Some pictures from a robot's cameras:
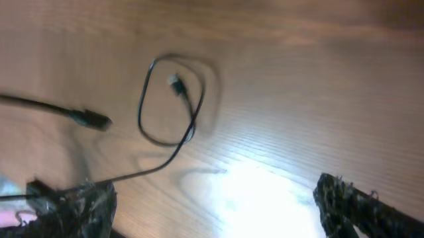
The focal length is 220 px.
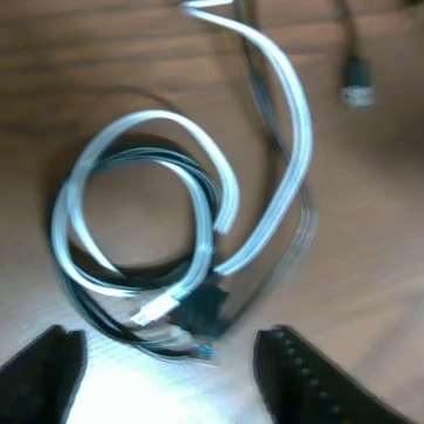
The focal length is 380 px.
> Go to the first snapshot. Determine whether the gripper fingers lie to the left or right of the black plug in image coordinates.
Right.
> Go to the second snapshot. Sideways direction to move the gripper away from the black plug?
Left.
